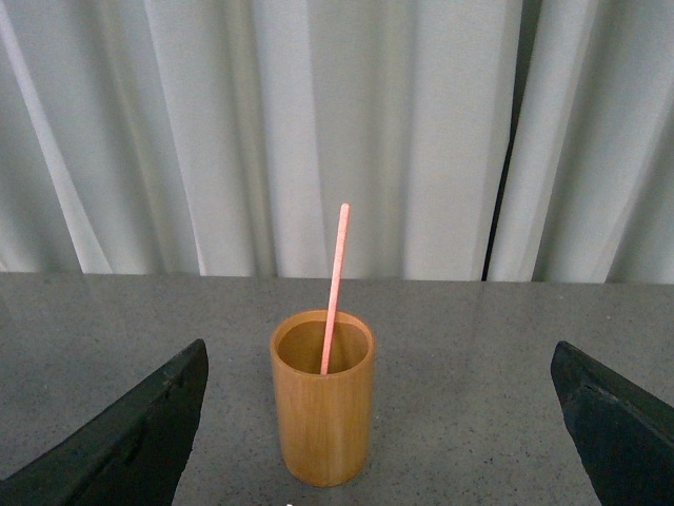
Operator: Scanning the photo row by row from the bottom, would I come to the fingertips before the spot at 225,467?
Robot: Nope
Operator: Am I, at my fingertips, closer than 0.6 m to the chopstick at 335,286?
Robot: Yep
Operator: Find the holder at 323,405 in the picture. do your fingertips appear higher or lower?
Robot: Higher
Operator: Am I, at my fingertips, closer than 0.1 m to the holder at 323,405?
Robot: Nope
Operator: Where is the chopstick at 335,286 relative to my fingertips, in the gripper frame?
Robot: Left by 0.011 m; down by 0.126 m; forward by 0.216 m
